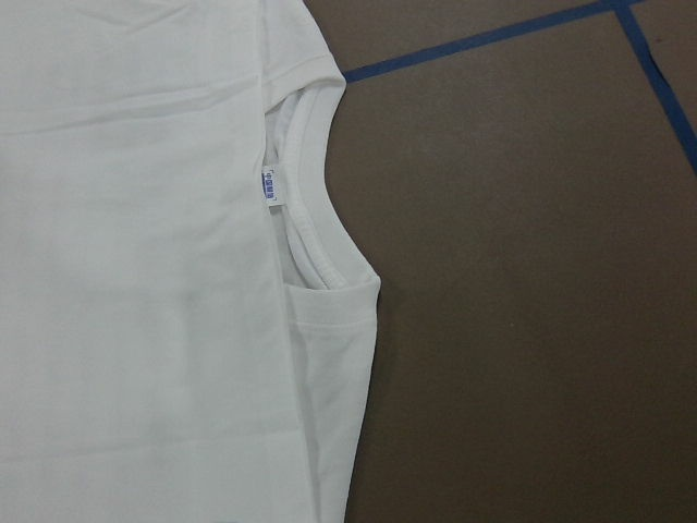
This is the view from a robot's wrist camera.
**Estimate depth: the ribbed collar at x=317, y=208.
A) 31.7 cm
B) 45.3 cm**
A

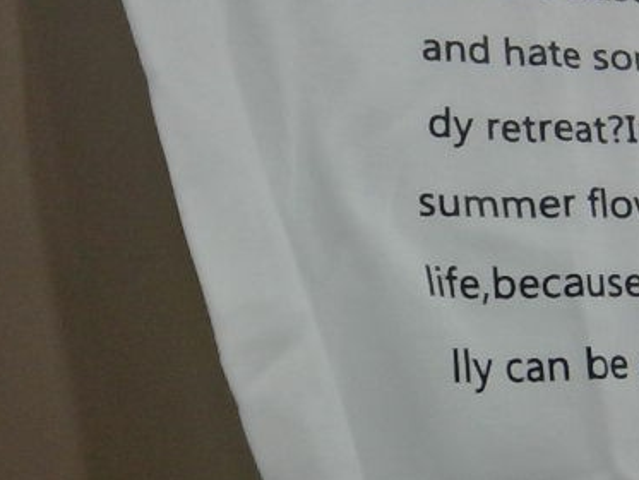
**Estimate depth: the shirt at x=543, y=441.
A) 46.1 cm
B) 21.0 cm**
B

